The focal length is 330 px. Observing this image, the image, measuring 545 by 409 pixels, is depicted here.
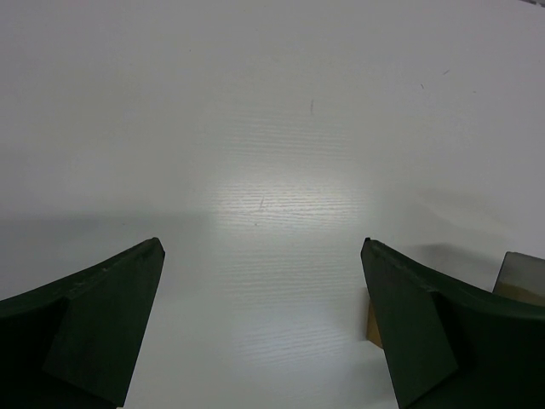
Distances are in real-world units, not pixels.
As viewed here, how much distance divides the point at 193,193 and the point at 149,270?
0.172m

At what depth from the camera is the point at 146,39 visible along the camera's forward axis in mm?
287

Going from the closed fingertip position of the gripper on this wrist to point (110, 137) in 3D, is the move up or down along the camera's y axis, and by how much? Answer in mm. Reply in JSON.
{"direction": "up", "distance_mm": 75}

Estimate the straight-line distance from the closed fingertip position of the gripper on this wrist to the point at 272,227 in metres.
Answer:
0.180

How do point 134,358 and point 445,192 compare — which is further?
point 445,192

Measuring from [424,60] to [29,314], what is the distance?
0.440m

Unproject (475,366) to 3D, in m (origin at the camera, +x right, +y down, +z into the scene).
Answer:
(0.040, 0.033, 0.067)

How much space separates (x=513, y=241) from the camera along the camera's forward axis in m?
0.450

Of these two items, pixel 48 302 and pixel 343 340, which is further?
pixel 343 340

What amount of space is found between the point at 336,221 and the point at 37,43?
30.5cm

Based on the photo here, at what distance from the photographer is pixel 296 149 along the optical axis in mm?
337

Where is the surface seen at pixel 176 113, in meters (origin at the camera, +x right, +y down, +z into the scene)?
(-0.088, -0.081, 0.296)

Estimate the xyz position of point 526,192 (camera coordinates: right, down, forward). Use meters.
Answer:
(0.348, -0.017, 0.457)

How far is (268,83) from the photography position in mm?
325

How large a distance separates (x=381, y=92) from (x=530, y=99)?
249 millimetres

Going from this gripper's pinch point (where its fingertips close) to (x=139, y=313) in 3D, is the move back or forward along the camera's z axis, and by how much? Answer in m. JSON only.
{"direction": "back", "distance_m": 0.024}

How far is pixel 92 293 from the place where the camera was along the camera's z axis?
0.094 metres

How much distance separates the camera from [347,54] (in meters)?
0.356

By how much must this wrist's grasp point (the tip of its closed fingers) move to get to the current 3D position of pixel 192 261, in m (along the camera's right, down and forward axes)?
(-0.069, 0.033, 0.154)

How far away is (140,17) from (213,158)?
13.5 cm

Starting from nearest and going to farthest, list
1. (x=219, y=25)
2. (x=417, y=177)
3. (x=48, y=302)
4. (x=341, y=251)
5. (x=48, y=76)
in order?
(x=48, y=302)
(x=48, y=76)
(x=219, y=25)
(x=341, y=251)
(x=417, y=177)

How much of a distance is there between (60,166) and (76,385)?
0.230 meters

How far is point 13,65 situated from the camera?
0.254 m

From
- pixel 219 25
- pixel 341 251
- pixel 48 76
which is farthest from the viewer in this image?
pixel 341 251

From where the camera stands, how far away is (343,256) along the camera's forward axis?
35.8 centimetres

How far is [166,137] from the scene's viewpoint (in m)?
0.294

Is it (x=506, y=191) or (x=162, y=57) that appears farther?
(x=506, y=191)
